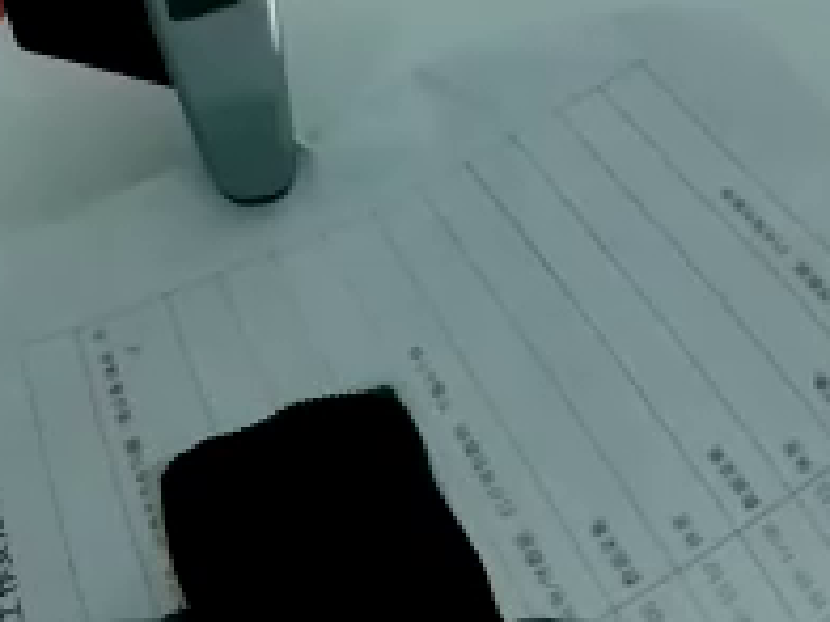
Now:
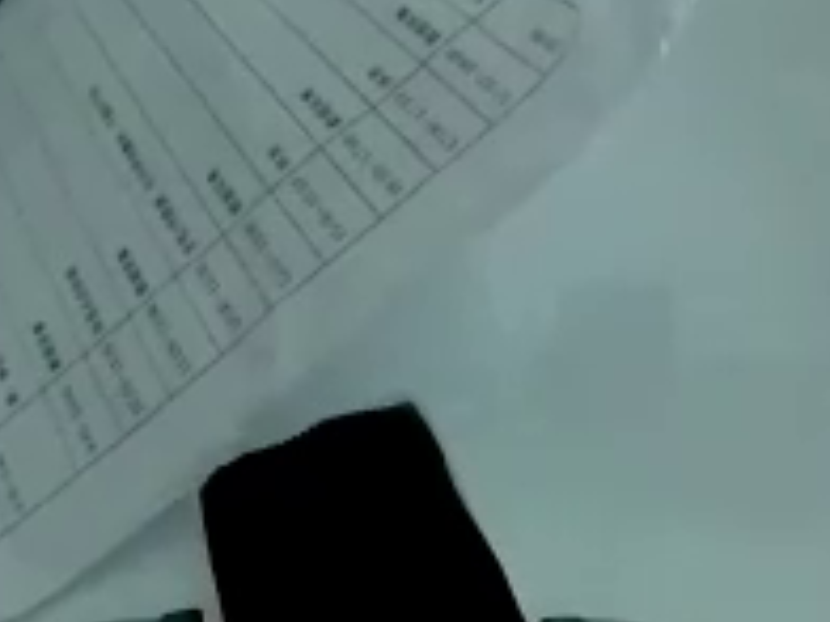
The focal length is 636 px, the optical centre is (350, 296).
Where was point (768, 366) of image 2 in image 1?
out of view
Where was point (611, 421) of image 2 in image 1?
[696, 539]
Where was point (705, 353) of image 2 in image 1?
[796, 490]
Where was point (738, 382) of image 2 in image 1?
[823, 525]
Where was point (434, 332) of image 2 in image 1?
[537, 417]
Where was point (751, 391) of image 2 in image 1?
out of view
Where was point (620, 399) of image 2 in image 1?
[708, 520]
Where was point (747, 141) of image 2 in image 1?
out of view
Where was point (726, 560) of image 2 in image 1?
out of view
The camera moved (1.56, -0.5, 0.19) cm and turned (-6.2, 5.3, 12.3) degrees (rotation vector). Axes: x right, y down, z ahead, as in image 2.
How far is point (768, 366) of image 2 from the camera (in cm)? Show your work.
Match in image 1: out of view, so can't triangulate
Depth by eye: about 15.2 cm
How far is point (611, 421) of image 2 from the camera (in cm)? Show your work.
Match in image 1: (696, 539)
Lens distortion: too large to triangulate
Depth by eye: about 14.9 cm
